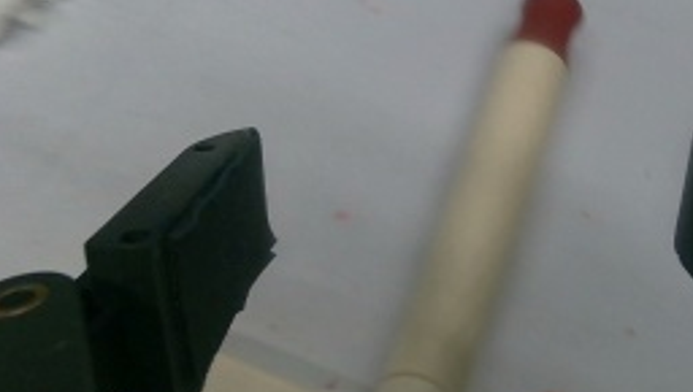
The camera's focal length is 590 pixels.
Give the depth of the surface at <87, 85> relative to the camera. I'd estimate 0.194 m.
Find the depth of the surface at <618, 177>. It's about 0.177 m away.
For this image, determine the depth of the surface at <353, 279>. Close to 0.166 m.
